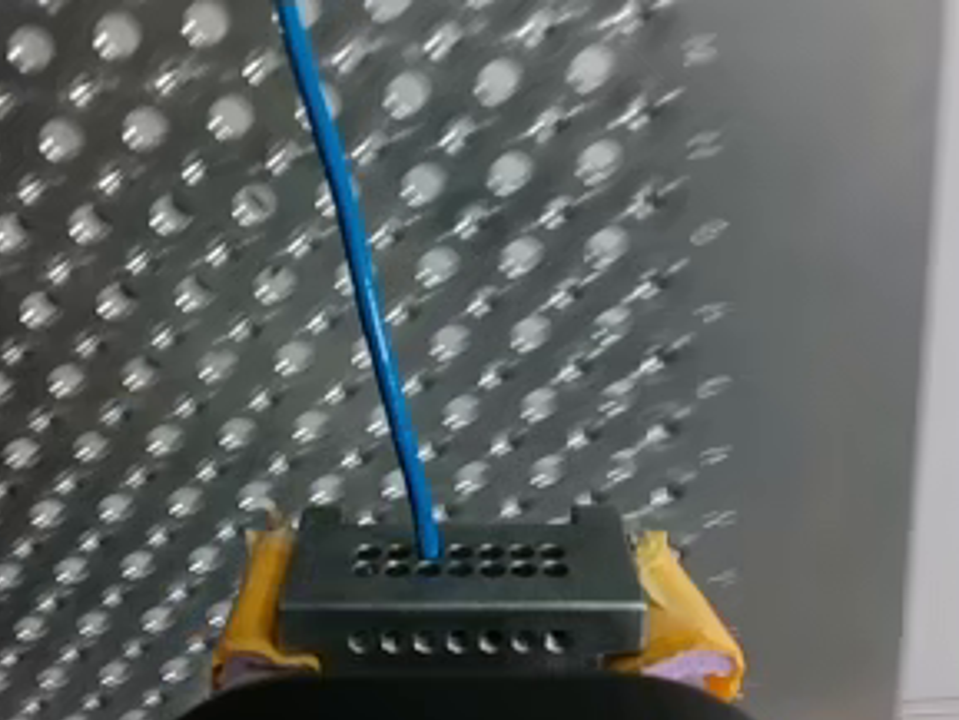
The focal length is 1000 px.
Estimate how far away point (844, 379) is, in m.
0.243
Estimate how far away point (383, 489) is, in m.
0.268
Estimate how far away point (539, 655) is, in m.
0.112
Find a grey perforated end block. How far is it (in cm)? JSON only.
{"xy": [529, 595], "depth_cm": 11.1}
